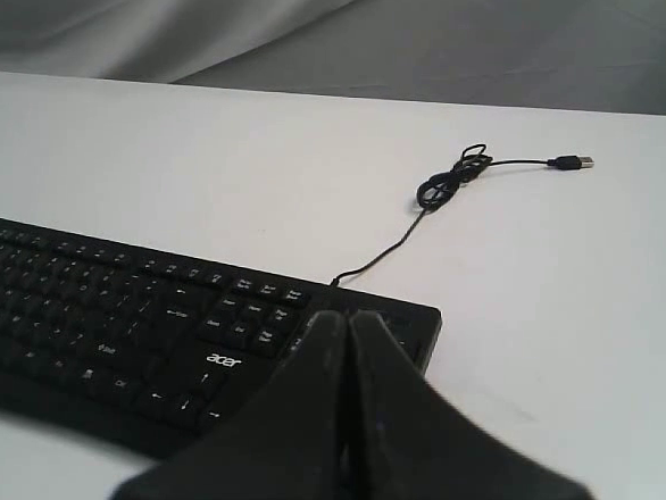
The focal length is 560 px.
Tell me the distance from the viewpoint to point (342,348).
3.9 inches.

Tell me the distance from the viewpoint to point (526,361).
13.5 inches.

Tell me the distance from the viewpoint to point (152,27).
43.2 inches.

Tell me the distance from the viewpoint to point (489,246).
17.1 inches.

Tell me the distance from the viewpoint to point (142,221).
19.9 inches.

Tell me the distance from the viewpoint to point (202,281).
15.6 inches.

